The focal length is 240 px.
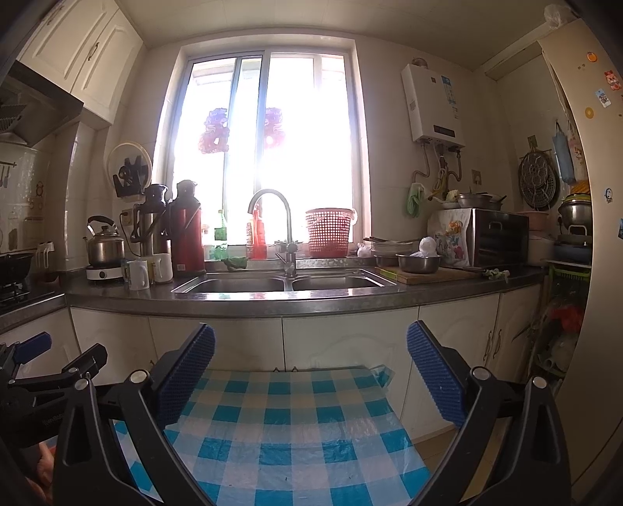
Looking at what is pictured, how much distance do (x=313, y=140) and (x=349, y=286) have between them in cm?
83.8

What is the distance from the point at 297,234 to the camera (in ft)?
4.14

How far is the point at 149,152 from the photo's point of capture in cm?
97.6

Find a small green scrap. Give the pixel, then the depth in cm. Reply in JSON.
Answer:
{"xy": [497, 274], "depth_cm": 71.4}

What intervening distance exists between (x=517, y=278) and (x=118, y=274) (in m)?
1.64

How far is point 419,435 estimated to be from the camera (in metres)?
0.73

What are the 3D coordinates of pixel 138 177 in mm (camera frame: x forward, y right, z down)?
(921, -876, -402)

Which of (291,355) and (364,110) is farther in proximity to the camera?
(364,110)

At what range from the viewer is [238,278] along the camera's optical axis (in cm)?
98.2

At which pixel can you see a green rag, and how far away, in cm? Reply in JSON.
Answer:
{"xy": [236, 263], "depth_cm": 106.3}

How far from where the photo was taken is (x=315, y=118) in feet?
4.04

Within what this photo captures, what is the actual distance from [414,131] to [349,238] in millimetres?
718

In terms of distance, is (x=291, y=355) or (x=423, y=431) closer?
(x=291, y=355)

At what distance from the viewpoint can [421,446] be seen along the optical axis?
28.19 inches

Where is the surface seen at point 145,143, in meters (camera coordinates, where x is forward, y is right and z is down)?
(0.965, -0.922, -0.624)

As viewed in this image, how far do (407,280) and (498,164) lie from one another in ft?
4.47

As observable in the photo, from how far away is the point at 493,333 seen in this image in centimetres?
71.8

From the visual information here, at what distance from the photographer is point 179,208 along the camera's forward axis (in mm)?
882

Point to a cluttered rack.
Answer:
[565, 323]

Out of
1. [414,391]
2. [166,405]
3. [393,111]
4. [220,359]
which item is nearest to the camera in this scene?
[166,405]
